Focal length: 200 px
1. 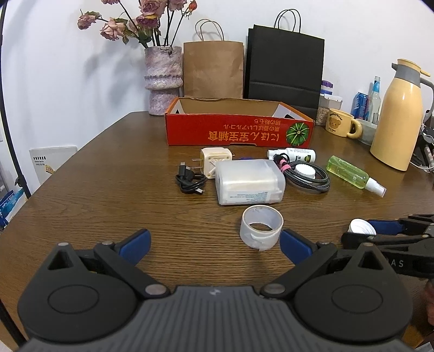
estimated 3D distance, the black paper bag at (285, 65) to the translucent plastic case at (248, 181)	518 mm
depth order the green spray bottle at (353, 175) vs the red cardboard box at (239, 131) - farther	the red cardboard box
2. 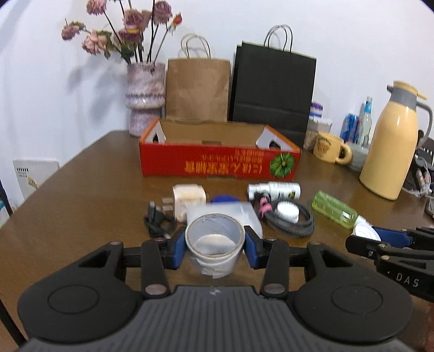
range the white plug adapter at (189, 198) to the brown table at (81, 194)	210 mm
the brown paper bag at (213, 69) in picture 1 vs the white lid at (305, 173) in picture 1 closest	the white lid
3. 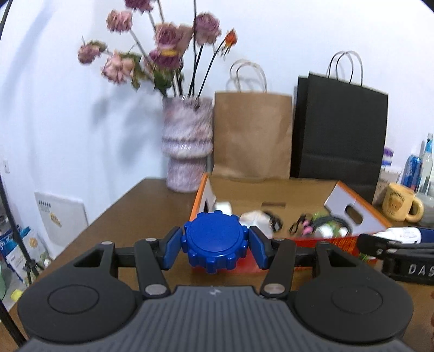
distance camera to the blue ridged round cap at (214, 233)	146 mm
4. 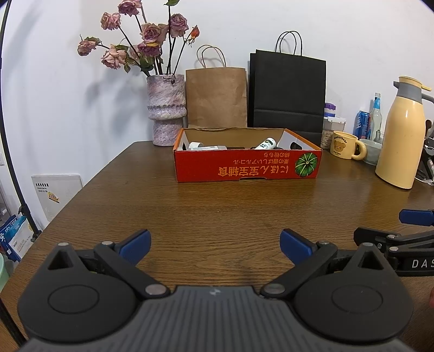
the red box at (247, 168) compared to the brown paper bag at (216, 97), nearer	the red box
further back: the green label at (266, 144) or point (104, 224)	the green label at (266, 144)
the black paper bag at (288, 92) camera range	584 mm
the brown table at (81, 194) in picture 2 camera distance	306 mm
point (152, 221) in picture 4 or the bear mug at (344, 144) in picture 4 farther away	the bear mug at (344, 144) in picture 4
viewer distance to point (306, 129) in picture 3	432 mm
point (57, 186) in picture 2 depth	318 mm
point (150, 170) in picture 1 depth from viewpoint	335 mm
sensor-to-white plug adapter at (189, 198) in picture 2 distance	268 mm
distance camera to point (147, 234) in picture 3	342 mm
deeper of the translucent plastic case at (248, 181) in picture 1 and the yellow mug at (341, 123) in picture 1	the yellow mug
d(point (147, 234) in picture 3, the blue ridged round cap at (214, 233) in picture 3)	239 mm
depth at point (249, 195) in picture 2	347 mm
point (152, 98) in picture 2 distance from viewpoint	562 mm
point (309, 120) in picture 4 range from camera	615 mm
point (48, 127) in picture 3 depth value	637 mm
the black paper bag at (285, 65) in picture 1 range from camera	552 mm
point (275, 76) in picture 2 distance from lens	544 mm
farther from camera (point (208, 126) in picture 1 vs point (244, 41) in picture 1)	point (244, 41) in picture 1
